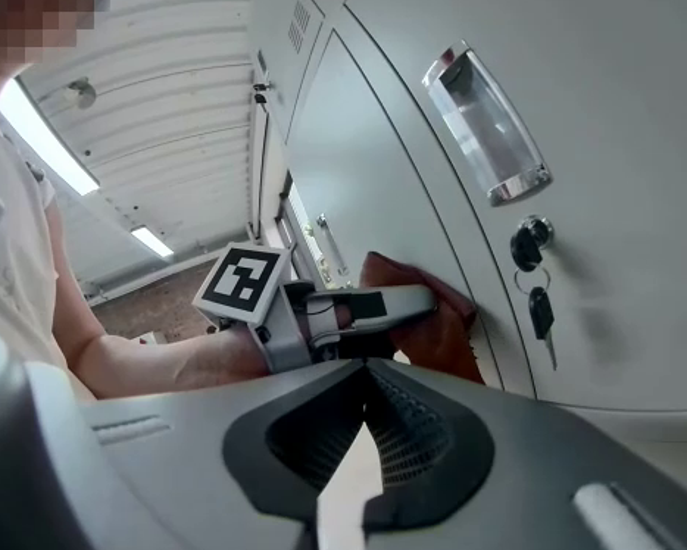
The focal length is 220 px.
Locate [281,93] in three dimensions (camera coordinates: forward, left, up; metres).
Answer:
(0.325, 0.121, 0.328)

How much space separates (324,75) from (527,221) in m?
0.266

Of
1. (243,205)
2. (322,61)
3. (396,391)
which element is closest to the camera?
(396,391)

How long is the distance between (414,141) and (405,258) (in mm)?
109

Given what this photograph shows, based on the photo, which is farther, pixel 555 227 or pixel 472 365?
pixel 472 365

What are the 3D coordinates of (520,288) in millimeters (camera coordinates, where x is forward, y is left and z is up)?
(120, -114, -12)

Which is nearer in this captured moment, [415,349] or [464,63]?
[464,63]

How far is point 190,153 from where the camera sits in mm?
2051

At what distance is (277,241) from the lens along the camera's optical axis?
175.18 inches

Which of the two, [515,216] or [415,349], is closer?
[515,216]

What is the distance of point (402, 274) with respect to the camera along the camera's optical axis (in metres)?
0.192

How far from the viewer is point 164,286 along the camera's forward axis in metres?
4.467

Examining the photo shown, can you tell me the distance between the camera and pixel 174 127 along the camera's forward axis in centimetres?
159.8

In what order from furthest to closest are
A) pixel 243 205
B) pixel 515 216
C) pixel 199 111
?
pixel 243 205 > pixel 199 111 > pixel 515 216

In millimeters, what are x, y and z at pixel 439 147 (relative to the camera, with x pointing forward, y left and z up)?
(131, -66, 89)

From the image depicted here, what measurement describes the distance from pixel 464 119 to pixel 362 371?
15.6 centimetres

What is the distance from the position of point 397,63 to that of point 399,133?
0.056 m

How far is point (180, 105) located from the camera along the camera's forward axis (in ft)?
4.597

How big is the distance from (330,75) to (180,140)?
2.590 m

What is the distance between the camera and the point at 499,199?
110 millimetres

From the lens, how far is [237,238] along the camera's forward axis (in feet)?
16.120

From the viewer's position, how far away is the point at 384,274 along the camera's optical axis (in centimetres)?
19.7

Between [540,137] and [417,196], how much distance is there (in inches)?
3.99
